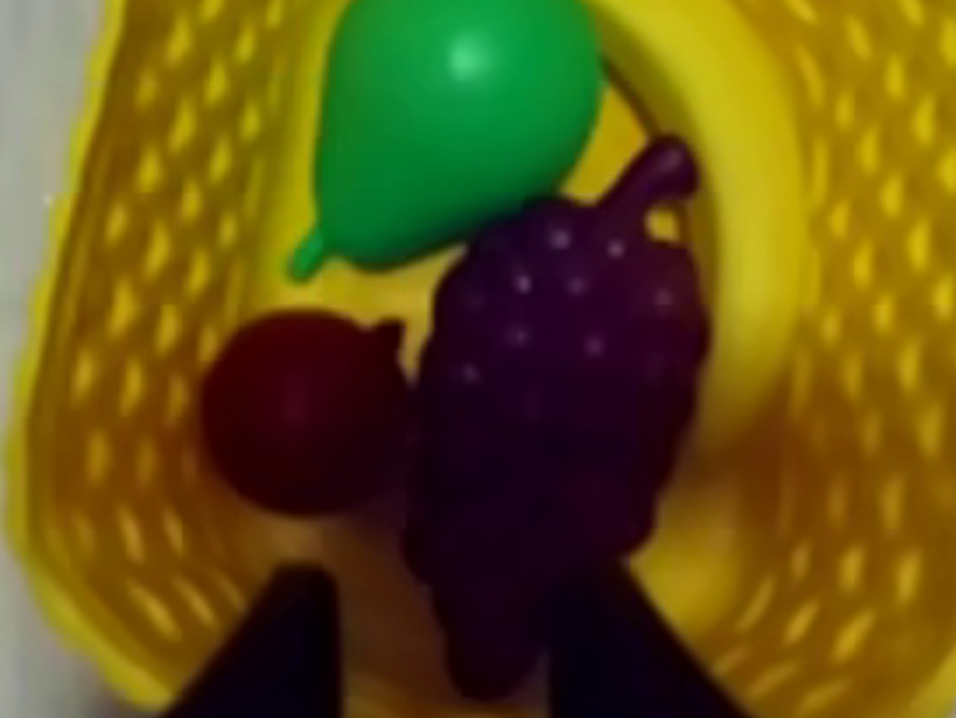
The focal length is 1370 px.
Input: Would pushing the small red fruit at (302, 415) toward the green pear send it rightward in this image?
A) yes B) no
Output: A
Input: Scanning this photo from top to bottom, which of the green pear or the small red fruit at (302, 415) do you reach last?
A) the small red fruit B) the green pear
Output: A
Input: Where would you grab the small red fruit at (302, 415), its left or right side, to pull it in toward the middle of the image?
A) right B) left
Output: A
